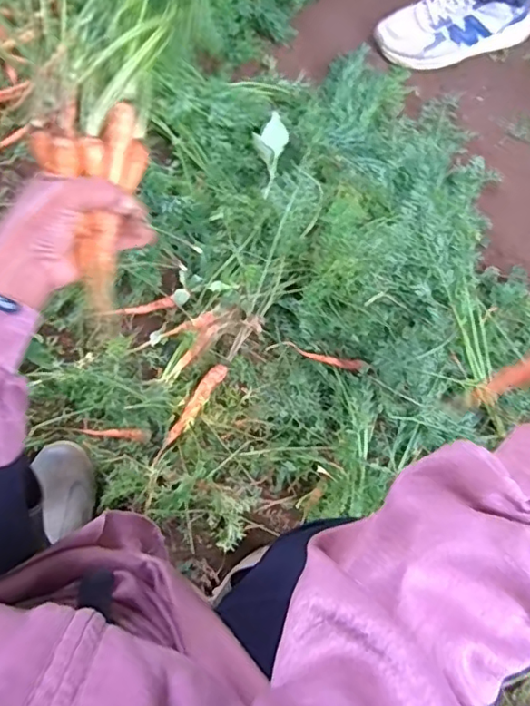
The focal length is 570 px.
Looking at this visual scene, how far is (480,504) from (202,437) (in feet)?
1.660

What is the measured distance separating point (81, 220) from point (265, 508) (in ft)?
1.622

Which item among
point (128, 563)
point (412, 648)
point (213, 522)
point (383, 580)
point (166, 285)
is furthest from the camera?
point (166, 285)

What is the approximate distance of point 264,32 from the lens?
3.119 feet

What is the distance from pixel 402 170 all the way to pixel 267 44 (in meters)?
0.334

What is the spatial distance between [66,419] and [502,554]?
0.623 m

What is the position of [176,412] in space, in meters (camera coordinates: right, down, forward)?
(-0.122, 0.082, 0.779)

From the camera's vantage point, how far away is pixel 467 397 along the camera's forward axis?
2.586 ft

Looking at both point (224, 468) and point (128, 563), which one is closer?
point (128, 563)

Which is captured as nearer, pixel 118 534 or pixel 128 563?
pixel 128 563

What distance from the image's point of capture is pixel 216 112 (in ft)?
2.889

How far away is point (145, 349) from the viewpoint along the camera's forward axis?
808 mm

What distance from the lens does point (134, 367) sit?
0.803 m

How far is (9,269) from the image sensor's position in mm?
389

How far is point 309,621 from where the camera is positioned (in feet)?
1.182

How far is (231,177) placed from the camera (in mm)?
894

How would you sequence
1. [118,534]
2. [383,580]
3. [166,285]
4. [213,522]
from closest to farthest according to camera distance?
[383,580] < [118,534] < [213,522] < [166,285]

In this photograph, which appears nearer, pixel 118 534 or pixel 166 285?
pixel 118 534

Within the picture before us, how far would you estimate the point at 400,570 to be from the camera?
1.076ft

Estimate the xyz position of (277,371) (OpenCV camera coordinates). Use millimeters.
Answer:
(18, 27, 819)

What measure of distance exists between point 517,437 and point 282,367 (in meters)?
0.476

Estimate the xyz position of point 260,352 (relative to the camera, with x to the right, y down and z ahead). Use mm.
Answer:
(-6, -1, 825)

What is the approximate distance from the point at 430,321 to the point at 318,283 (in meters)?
0.168
